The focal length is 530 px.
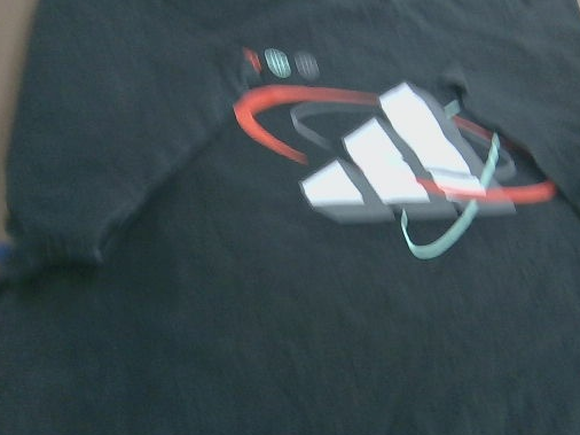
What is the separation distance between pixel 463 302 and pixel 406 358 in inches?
2.32

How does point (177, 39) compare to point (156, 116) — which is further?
point (177, 39)

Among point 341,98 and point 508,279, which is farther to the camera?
point 341,98

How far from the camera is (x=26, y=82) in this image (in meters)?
0.33

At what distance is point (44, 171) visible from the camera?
0.31 m

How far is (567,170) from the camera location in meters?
0.44

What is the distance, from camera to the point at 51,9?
34.9 centimetres

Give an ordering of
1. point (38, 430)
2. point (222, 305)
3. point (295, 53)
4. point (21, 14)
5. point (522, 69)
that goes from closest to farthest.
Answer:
point (38, 430) < point (222, 305) < point (21, 14) < point (295, 53) < point (522, 69)

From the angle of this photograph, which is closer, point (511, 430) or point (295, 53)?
point (511, 430)

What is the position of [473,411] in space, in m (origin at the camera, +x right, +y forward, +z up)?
(0.114, 0.324, -0.120)

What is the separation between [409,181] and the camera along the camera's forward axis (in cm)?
37.8

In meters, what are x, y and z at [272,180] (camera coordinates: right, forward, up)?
(-0.011, 0.347, 0.024)

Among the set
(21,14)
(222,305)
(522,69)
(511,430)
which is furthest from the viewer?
(522,69)

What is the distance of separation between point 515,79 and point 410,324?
252 millimetres

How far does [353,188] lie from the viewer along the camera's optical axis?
1.188 ft

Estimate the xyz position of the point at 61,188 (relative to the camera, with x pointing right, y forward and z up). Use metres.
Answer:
(-0.129, 0.304, 0.016)

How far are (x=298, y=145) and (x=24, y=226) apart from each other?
6.88 inches

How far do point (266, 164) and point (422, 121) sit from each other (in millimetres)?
133

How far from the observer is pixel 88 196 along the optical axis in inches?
11.96

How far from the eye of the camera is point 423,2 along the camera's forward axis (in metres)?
0.47

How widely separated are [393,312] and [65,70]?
255mm

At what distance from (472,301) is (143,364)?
0.21 metres

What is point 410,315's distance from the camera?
1.110 feet
